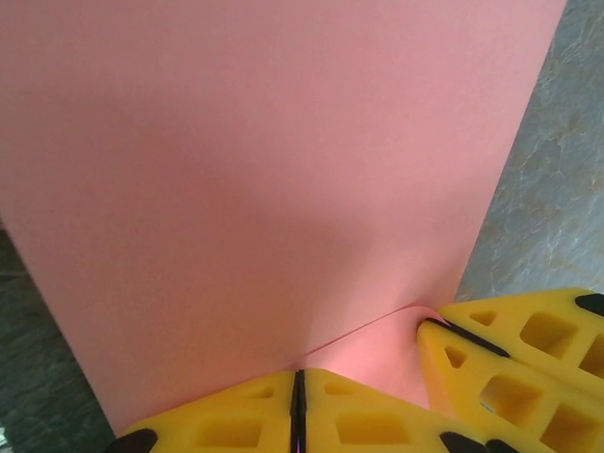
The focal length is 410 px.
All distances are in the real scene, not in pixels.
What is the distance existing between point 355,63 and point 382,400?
0.06 m

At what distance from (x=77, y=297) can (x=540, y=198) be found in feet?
0.45

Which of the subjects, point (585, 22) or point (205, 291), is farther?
point (585, 22)

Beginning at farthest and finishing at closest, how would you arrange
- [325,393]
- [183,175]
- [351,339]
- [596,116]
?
[596,116] > [351,339] > [325,393] > [183,175]

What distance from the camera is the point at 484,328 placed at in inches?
4.13

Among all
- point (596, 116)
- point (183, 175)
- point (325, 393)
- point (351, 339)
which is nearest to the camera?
point (183, 175)

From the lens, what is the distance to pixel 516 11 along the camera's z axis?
0.273ft

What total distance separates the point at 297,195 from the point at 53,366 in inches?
1.73

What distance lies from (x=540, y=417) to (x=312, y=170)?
0.07m

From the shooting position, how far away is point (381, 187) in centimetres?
8.1

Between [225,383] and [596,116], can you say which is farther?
[596,116]

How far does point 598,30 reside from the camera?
0.360 feet

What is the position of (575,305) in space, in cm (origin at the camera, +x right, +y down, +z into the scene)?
(6.8, 2.0, 10.2)

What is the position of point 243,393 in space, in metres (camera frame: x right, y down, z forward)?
(-0.011, 0.031, 0.076)

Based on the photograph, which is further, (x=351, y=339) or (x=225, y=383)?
(x=351, y=339)

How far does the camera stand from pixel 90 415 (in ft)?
0.20

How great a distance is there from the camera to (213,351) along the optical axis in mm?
72

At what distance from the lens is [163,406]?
0.230 feet

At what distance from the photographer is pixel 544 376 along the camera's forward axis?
0.297 ft

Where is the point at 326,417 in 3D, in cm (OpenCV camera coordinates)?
(0.4, 3.2, 6.7)

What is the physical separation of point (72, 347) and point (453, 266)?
3.79 inches

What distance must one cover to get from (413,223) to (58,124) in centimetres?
7.3

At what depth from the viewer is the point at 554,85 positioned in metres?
0.11
